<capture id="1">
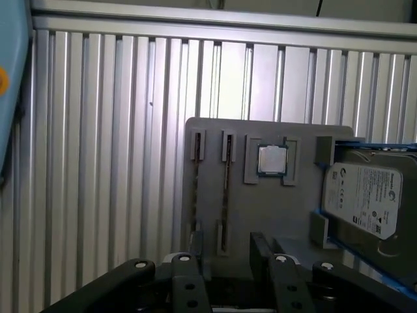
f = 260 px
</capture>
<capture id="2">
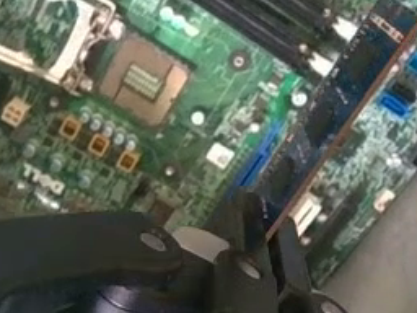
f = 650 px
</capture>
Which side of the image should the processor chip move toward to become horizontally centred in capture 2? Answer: right
